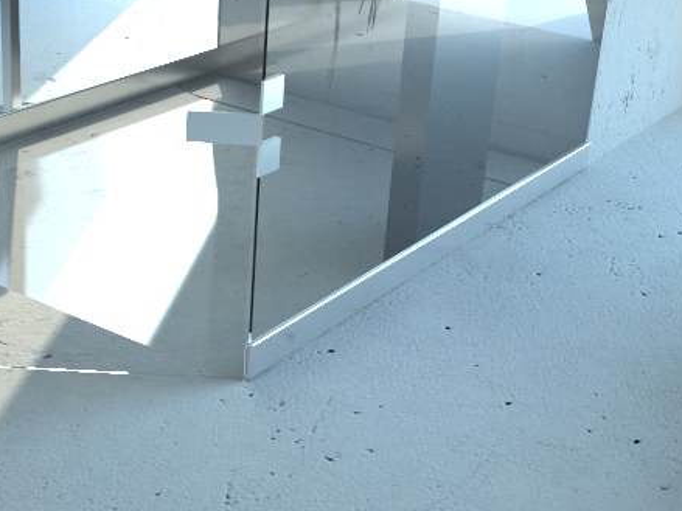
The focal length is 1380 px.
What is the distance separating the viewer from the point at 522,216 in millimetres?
2738

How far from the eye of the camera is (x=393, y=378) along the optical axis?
82.7 inches

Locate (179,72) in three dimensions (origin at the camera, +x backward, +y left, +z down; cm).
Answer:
(-186, 22, -25)

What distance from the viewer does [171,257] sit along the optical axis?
197 centimetres

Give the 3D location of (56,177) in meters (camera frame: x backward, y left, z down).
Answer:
(-1.92, 0.40, -0.11)

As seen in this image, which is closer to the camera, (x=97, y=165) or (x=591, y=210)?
(x=97, y=165)

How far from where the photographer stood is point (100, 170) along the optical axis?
6.28 ft

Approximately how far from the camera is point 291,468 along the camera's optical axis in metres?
1.85

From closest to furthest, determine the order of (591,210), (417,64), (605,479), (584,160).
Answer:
(605,479), (417,64), (591,210), (584,160)

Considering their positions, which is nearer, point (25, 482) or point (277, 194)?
point (25, 482)

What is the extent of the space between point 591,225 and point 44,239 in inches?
46.9

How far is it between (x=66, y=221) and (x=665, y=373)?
960 millimetres

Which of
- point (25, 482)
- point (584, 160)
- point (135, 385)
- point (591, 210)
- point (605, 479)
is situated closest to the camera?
point (25, 482)

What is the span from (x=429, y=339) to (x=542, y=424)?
29 centimetres

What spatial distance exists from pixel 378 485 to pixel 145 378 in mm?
419

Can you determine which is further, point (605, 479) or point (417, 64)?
point (417, 64)

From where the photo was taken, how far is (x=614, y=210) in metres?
2.80

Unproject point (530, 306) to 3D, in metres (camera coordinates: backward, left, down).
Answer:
(-2.37, -0.32, 0.09)

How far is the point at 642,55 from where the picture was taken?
3.13 m

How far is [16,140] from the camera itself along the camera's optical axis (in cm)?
189

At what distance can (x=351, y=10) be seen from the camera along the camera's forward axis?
2.02 m

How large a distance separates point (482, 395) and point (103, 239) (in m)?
0.61

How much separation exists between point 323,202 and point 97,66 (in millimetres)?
432
